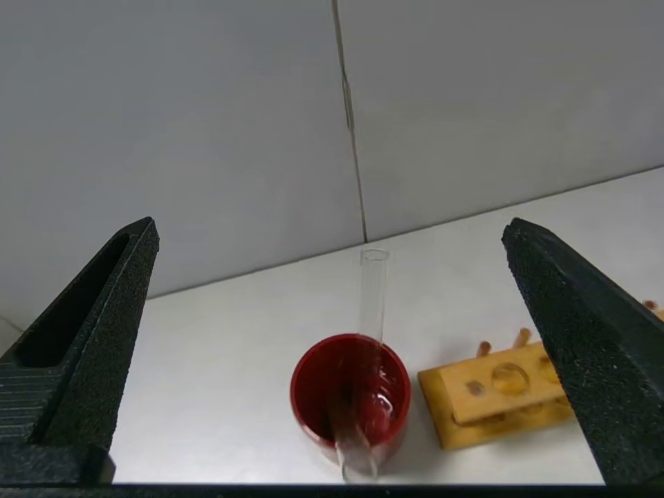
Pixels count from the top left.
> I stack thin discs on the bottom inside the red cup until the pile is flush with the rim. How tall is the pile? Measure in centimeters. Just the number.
8
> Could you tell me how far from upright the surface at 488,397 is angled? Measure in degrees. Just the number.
85
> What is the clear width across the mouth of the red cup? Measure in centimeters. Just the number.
7
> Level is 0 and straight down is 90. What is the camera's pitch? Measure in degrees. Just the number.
52
